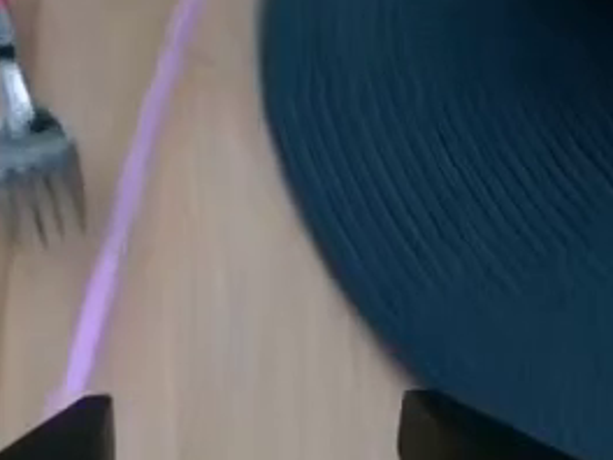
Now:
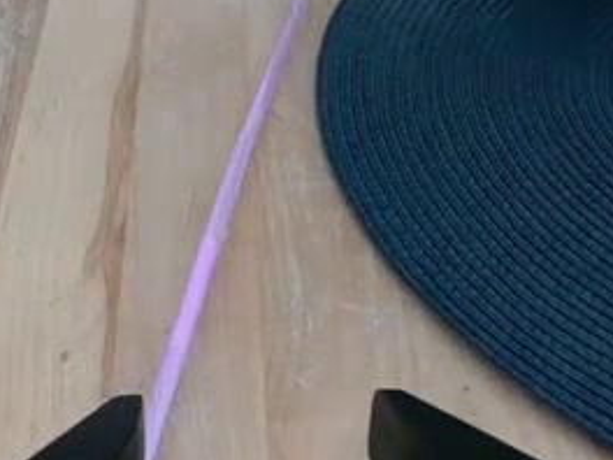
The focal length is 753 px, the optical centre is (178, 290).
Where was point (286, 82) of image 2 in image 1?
[223, 10]
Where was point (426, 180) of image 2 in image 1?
[388, 155]
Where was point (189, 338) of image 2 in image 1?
[88, 382]
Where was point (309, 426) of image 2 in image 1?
out of view
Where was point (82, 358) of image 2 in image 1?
out of view
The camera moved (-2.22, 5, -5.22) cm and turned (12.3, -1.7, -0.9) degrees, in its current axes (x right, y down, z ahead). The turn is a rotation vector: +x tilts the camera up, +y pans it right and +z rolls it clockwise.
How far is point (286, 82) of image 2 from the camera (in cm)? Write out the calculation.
Same point in image 1: (223, 10)
Lens distortion: small
With the camera's turn undone = (223, 10) rotated by (-12.3, 1.7, 0.9) degrees = (245, 183)
Shift in y = 183 − 82 = 101 px
Pixels from centre = 183 − 290 = -107 px
Depth = (focal length × move down − pixels from centre × move ahead) / shift = (753 × 5 − (-107) × (-5.22)) / 101 = (3765 − 558.54) / 101 = 3206.46 / 101 = 31.7 cm
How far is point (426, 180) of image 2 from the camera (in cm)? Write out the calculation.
Same point in image 1: (388, 155)
Lens distortion: small
With the camera's turn undone = (388, 155) rotated by (-12.3, 1.7, 0.9) degrees = (410, 321)
Shift in y = 321 − 180 = 141 px
Pixels from centre = 321 − 290 = 31 px
Depth = (focal length × move down − pixels from centre × move ahead) / shift = (753 × 5 − 31 × (-5.22)) / 141 = (3765 − (-161.82)) / 141 = 3926.82 / 141 = 27.8 cm
